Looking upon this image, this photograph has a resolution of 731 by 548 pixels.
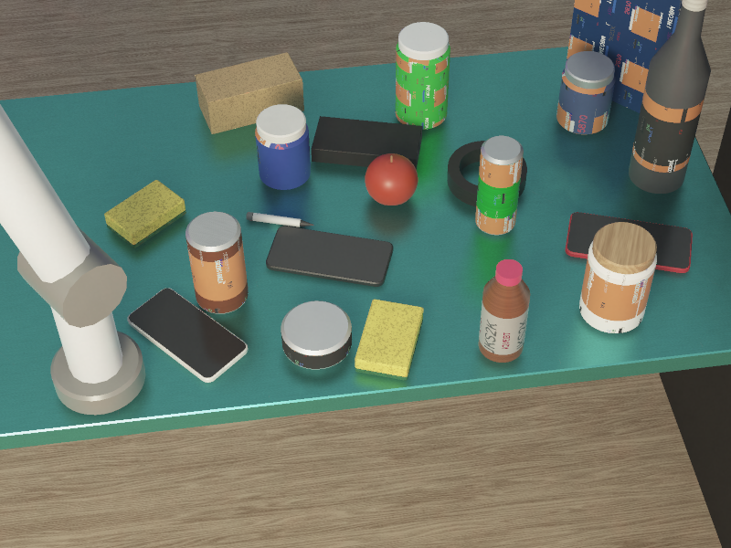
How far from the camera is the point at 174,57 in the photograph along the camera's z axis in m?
3.335

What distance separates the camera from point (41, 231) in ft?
4.179

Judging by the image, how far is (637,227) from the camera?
4.979ft

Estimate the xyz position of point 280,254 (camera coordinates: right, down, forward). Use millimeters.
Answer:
(-110, -25, 1651)

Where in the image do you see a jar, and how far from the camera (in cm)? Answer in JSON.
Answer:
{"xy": [618, 277], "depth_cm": 149.0}

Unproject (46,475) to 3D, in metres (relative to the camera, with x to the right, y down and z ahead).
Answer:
(-0.620, 0.391, 2.488)

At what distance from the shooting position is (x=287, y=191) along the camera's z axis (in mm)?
1739

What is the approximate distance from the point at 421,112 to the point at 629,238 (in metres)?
0.408

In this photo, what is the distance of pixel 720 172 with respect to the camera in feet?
7.134

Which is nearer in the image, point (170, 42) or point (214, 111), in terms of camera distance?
point (214, 111)

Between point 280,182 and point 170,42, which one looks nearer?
point 280,182

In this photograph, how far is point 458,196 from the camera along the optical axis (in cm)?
172.4

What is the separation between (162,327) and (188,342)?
42 mm

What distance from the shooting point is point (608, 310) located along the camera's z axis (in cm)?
153.5

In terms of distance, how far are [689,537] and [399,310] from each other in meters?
1.088

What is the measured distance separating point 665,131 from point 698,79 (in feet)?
0.282

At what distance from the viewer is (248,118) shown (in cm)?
181.9

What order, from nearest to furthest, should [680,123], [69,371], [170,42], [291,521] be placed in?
[69,371], [680,123], [291,521], [170,42]
